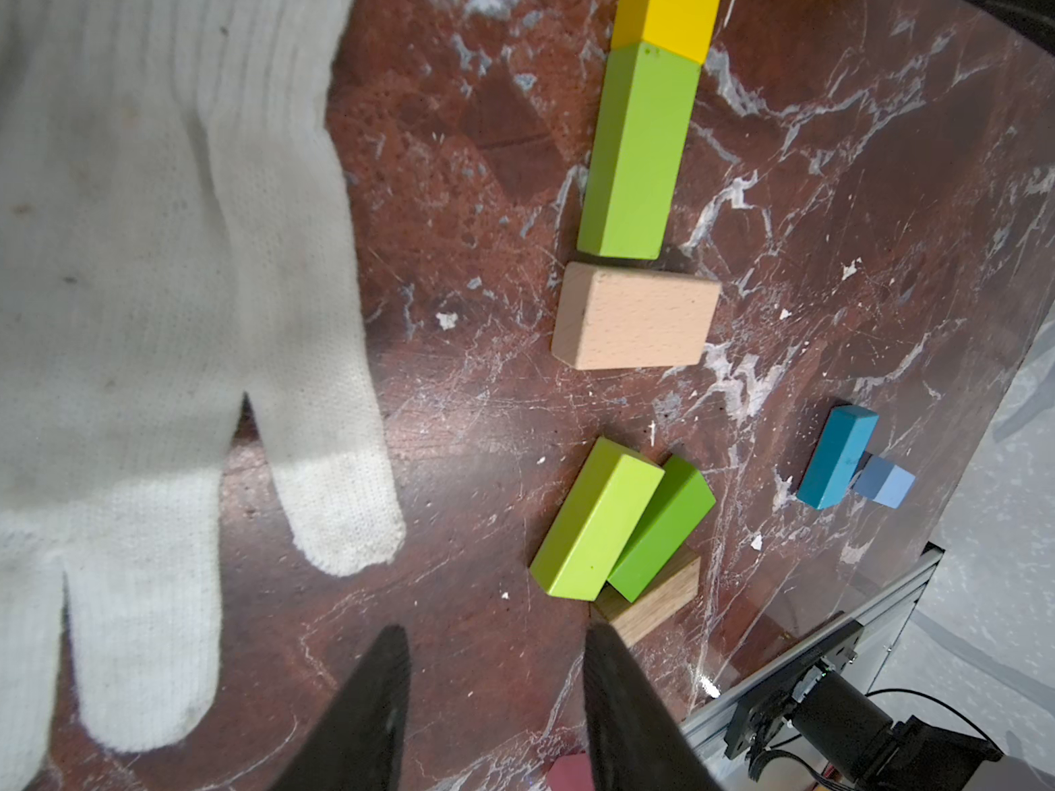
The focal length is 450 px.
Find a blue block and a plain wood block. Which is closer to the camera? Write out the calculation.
Blue block: pixel (852, 422), depth ≈ 26.5 cm
Plain wood block: pixel (631, 315), depth ≈ 14.5 cm
Depths: 14.5 < 26.5
Answer: plain wood block
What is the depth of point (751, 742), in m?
0.402
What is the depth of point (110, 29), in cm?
7.3
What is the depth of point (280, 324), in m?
0.103
